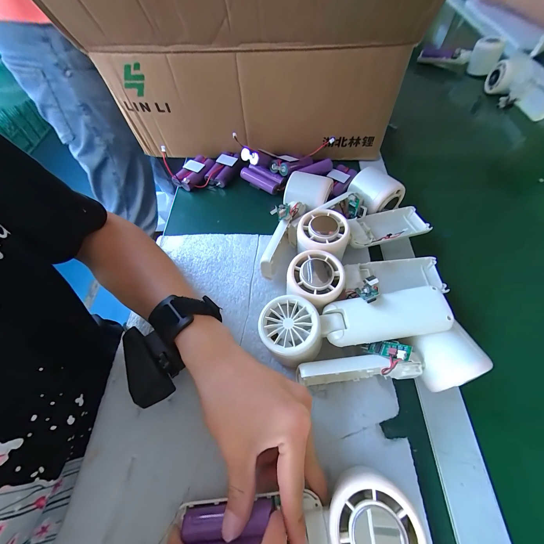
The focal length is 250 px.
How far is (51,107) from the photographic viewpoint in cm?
53.2

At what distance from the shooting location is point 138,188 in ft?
2.280

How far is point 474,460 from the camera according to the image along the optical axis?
219mm

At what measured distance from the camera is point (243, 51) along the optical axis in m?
0.300

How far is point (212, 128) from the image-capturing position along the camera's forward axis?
1.251ft

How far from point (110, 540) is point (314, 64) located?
49.3 cm

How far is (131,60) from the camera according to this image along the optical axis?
1.017 ft

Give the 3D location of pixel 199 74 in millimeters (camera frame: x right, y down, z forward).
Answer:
(-93, -255, 325)

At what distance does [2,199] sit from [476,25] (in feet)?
5.134

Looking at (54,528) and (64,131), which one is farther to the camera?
(64,131)

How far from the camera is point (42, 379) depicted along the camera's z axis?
0.199 m

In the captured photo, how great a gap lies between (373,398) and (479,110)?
27.70 inches

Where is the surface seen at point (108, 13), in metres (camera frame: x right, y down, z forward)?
(-0.169, -0.268, 0.261)

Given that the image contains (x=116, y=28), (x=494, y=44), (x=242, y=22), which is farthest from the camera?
(x=494, y=44)

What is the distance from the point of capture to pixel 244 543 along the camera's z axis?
0.573 feet

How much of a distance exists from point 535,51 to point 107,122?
104.4cm

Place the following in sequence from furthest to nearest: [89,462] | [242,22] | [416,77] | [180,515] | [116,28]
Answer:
[416,77] → [242,22] → [116,28] → [89,462] → [180,515]

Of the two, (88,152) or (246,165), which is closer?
(246,165)

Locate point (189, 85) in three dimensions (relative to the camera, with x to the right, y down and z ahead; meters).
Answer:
(-0.111, -0.251, 0.338)

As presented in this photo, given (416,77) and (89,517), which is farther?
(416,77)

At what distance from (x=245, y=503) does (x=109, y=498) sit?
11.9 centimetres

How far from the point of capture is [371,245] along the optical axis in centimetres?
29.5

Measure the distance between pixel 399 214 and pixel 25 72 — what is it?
746 millimetres
